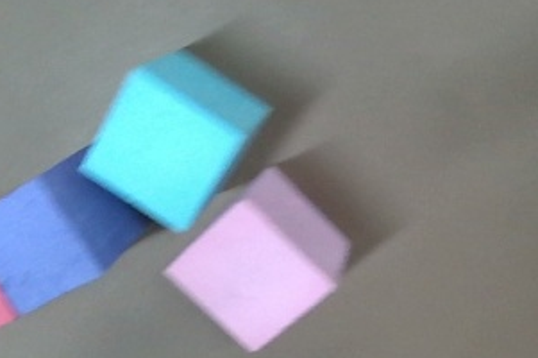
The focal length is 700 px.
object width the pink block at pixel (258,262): 82 mm
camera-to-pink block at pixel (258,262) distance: 342 mm
